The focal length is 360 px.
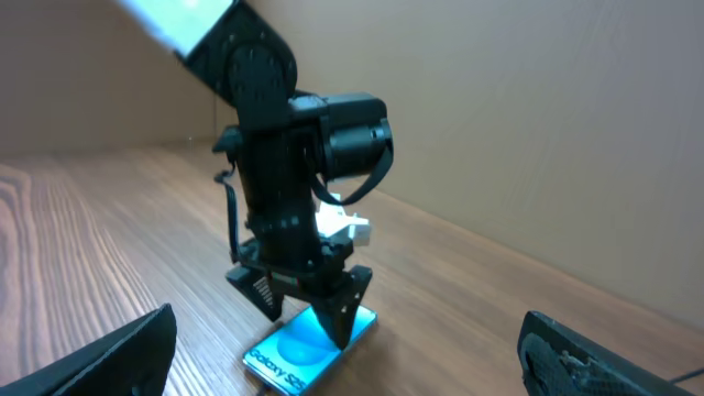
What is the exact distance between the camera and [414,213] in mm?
699

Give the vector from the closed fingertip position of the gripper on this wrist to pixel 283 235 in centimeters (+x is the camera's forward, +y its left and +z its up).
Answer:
(19.1, 5.2, 0.4)

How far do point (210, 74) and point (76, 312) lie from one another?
1.011ft

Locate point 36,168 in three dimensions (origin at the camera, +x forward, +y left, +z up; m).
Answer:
(0.680, 0.600, 0.055)

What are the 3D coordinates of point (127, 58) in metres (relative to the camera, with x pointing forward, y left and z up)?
(0.807, 0.506, 0.316)

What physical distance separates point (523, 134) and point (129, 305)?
1.942 ft

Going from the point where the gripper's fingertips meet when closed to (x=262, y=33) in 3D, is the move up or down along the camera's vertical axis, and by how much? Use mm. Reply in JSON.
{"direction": "up", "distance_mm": 141}

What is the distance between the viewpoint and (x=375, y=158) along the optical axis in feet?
0.939

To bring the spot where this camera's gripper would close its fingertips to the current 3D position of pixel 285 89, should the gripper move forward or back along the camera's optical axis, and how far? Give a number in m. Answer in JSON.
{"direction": "forward", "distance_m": 0.148}

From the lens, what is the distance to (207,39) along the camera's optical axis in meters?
0.221

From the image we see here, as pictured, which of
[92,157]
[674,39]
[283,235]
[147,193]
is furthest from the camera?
[92,157]

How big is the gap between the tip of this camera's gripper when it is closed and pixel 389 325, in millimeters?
333

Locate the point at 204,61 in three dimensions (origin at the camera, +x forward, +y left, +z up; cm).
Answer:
(22.5, 9.1, 8.6)

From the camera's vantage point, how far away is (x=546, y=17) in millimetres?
516

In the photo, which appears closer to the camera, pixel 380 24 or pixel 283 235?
pixel 283 235

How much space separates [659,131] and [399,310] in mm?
406

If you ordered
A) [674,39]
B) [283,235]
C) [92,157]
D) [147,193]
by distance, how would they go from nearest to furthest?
[283,235]
[674,39]
[147,193]
[92,157]

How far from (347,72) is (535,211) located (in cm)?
48.4

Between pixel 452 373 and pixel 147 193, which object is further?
pixel 147 193

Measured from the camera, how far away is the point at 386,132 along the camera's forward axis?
0.286 m

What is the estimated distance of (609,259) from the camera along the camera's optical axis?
0.521 m

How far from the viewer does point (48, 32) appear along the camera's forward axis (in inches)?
27.58

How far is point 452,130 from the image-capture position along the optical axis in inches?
25.68

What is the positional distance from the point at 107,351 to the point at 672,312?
65.7 centimetres

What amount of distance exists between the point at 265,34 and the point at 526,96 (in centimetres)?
46.7

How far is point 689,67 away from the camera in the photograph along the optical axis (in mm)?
427

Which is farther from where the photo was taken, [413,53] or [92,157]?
[92,157]
